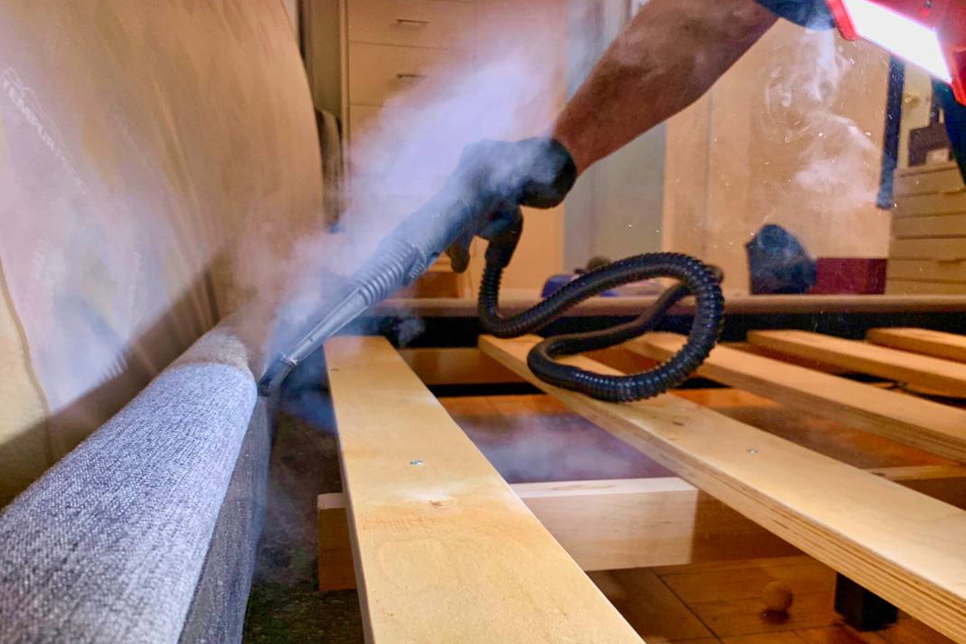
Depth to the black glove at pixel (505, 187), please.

1.6 metres.

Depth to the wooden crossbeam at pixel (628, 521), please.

1.4 metres.

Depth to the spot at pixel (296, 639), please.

1.4 metres.

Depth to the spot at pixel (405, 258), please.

1.4 metres.

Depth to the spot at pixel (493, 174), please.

1.6 metres.

